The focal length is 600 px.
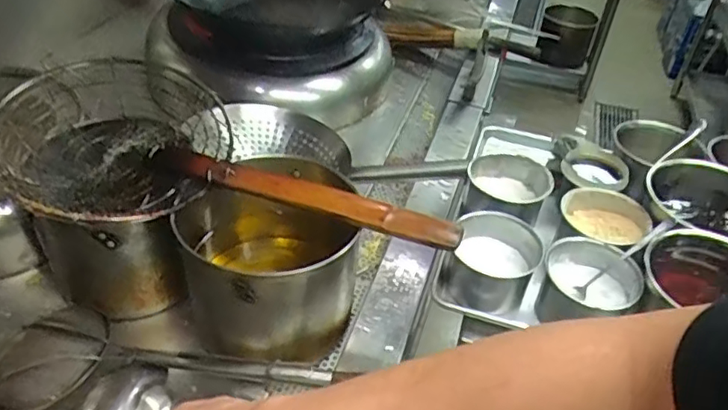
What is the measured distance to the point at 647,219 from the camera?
0.862 metres

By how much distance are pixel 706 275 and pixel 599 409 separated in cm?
57.4

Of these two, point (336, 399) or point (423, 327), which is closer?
point (336, 399)

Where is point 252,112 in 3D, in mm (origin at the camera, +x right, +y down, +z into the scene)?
(-211, -174, 1130)

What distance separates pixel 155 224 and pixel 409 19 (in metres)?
1.084

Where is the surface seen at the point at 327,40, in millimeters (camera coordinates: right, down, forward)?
(-77, -343, 1247)

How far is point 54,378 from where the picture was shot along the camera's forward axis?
2.412 feet

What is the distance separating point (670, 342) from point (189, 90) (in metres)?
0.741

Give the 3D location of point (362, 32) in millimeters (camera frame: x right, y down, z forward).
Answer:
(-4, -371, 1290)

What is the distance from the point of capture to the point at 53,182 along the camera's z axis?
2.659 ft

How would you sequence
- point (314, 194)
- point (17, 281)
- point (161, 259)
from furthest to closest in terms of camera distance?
1. point (17, 281)
2. point (161, 259)
3. point (314, 194)

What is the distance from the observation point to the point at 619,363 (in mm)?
324

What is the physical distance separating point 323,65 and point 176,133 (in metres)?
0.477

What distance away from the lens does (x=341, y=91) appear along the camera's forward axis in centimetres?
130.9

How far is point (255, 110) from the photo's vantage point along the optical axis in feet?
3.698

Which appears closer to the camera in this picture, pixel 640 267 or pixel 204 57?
pixel 640 267

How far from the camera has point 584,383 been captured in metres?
0.323

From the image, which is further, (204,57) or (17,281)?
(204,57)

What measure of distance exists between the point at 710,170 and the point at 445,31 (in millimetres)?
834

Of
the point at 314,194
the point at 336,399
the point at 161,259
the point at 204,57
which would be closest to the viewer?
the point at 336,399

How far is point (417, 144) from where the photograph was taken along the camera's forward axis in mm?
1252

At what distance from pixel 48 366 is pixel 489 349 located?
0.623 metres

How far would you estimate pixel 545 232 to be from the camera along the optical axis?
917 mm
